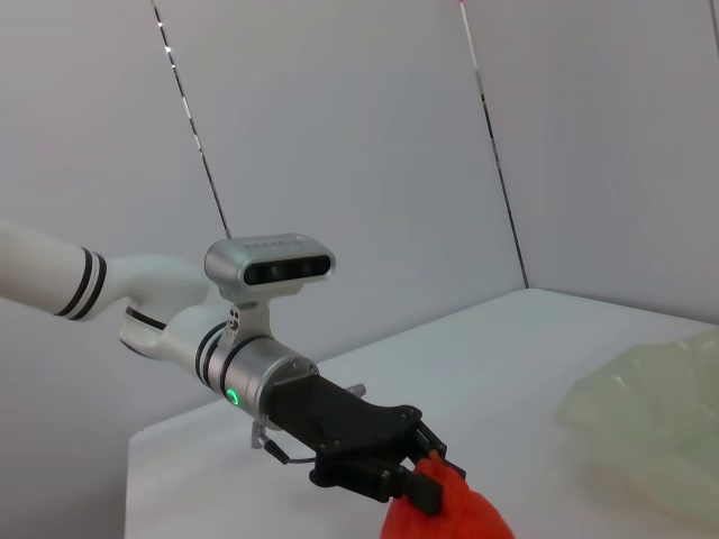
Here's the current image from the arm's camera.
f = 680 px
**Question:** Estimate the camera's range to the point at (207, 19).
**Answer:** 86 centimeters

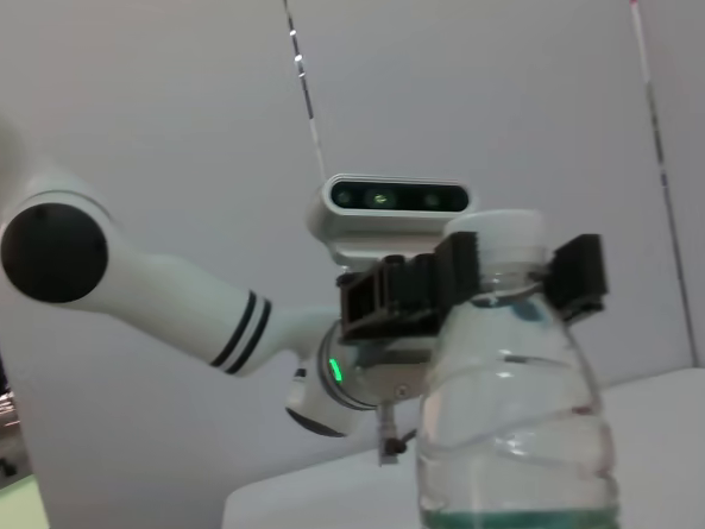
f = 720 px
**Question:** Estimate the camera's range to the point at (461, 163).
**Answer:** 87 centimeters

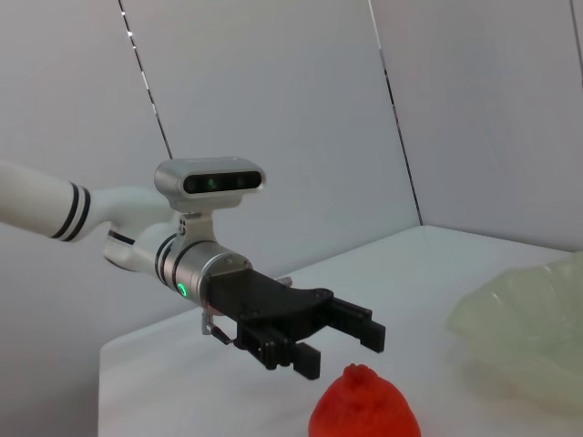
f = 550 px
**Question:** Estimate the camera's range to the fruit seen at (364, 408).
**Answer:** 40 centimeters

